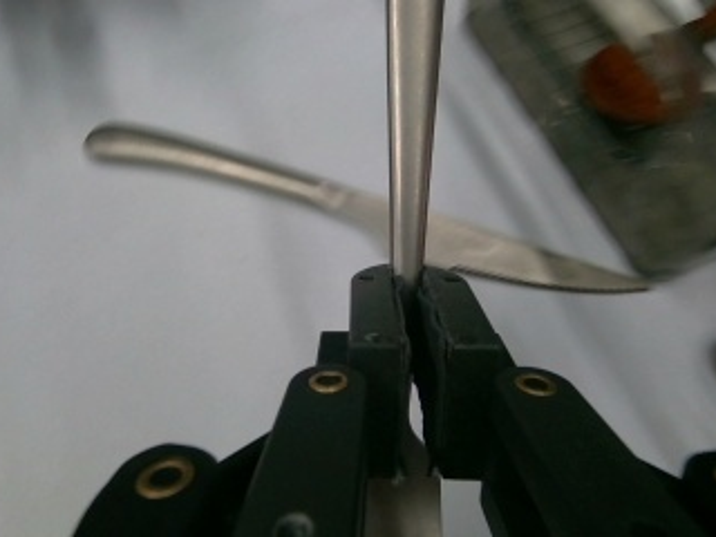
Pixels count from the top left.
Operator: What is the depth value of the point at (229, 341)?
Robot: approx. 174 millimetres
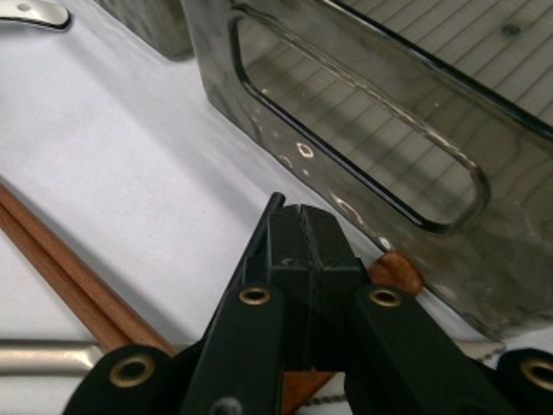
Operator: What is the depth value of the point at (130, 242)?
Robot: approx. 138 millimetres
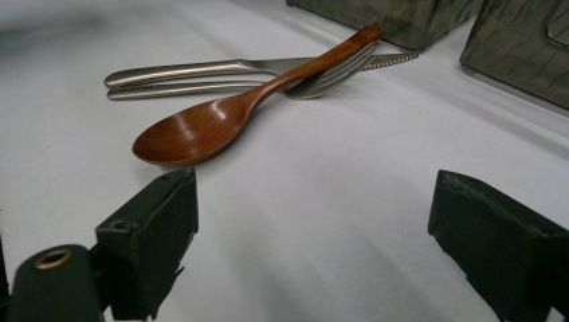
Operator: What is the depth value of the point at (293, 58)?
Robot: approx. 213 millimetres
